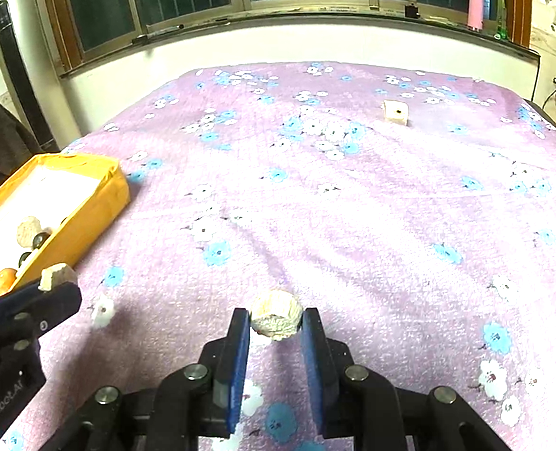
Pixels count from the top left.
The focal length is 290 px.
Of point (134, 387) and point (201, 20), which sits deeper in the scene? point (201, 20)
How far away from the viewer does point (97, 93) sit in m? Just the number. 1.456
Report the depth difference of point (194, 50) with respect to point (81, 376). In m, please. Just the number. 1.052
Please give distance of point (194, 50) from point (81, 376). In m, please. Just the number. 1.438
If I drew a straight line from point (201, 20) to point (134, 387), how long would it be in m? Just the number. 1.537
